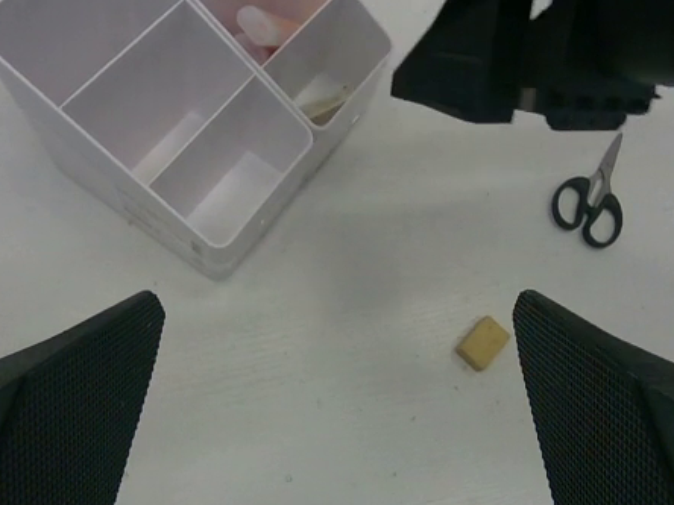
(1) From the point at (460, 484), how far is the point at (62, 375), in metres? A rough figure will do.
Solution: Somewhere around 0.32 metres.
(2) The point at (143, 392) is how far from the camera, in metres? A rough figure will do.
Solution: Roughly 0.14 metres from the viewpoint.
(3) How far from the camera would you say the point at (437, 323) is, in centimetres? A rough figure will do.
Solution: I'd estimate 41 centimetres.
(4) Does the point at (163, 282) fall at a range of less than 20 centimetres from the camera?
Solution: nope
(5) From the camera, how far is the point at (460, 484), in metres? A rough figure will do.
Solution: Close to 0.37 metres.
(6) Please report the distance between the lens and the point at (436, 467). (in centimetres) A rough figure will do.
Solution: Maybe 38 centimetres.
